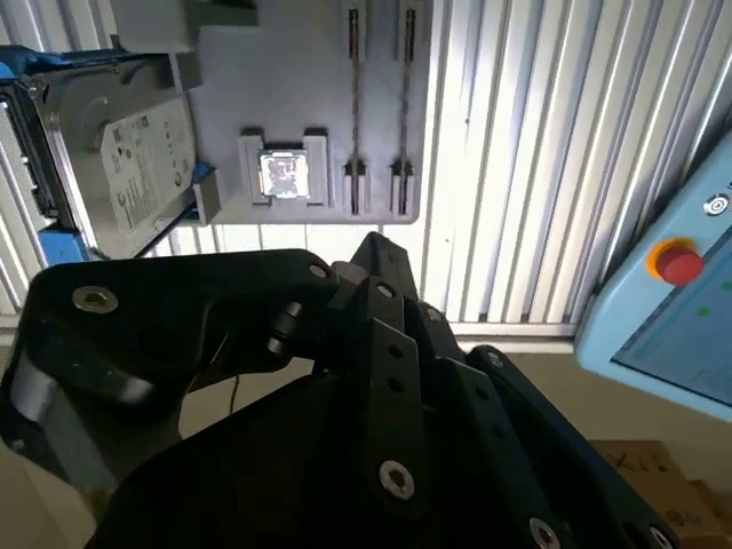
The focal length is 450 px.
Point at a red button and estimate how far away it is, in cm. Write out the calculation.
Pixel: (679, 265)
Edges: (664, 250), (693, 279)
Size in pixels = sqrt((693 - 664)^2 + (279 - 250)^2) = 41 px
Real size: about 3.1 cm
Distance from the camera = focal length * real size / size in pixels = 450 * 3.1 / 41 = 34.0 cm
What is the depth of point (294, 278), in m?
0.104
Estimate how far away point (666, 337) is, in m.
0.398
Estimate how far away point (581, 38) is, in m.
0.311
